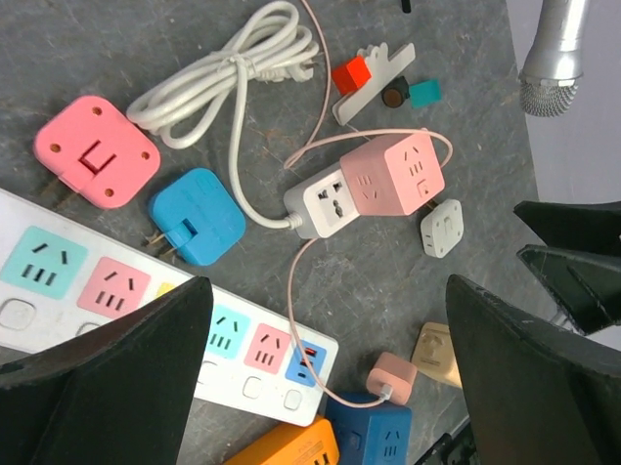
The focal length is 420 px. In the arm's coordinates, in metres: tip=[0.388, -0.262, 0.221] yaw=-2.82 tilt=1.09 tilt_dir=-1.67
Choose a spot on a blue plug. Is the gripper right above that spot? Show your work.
Blue plug: pixel (197, 216)
Where the gripper would land: (154, 271)
Error right in the image ≈ 0.024 m
Error up in the image ≈ 0.040 m
Image right, in the arm's axes = (cos(yaw), sin(yaw)) = (cos(-2.82), sin(-2.82)) = (-0.949, -0.316)
Image up, in the arm's axes = (-sin(yaw), cos(yaw)) = (0.316, -0.949)
Move = error right × image right + error up × image up = 0.024 × (-0.949, -0.316) + 0.040 × (0.316, -0.949) = (-0.010, -0.046) m
Target = tip + move = (0.388, -0.262) + (-0.010, -0.046) = (0.378, -0.308) m
Distance to move = √((-0.010)² + (-0.046)²) = 0.047 m
Lined up (within 0.02 m)? 0.047 ≥ 0.02, so no
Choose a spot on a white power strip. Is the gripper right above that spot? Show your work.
White power strip: pixel (24, 279)
Where the gripper would land: (154, 271)
Error right in the image ≈ -0.080 m
Error up in the image ≈ -0.002 m
Image right, in the arm's axes = (cos(yaw), sin(yaw)) = (cos(-2.82), sin(-2.82)) = (-0.949, -0.316)
Image up, in the arm's axes = (-sin(yaw), cos(yaw)) = (0.316, -0.949)
Move = error right × image right + error up × image up = -0.080 × (-0.949, -0.316) + (-0.002) × (0.316, -0.949) = (0.075, 0.027) m
Target = tip + move = (0.388, -0.262) + (0.075, 0.027) = (0.463, -0.235) m
Distance to move = √(0.075² + 0.027²) = 0.080 m
Lined up (within 0.02 m)? 0.080 ≥ 0.02, so no
